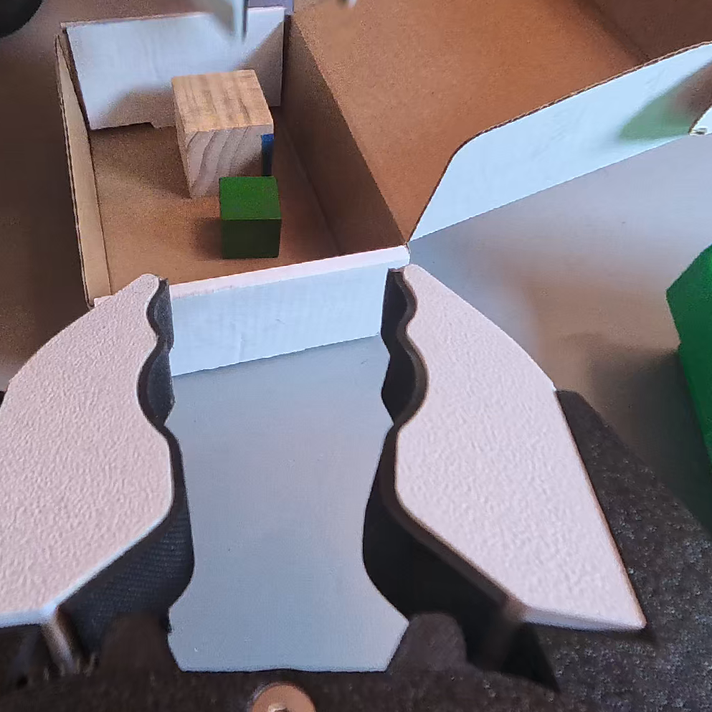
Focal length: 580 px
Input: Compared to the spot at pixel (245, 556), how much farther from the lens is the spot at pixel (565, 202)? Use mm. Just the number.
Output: 111
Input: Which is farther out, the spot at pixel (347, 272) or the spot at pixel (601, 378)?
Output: spot at pixel (601, 378)
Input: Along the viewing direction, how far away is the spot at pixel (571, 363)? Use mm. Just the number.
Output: 252
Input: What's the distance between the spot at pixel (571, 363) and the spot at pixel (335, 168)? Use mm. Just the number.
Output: 127
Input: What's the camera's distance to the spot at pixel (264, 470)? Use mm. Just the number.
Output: 206
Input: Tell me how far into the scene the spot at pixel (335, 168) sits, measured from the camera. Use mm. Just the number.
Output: 243
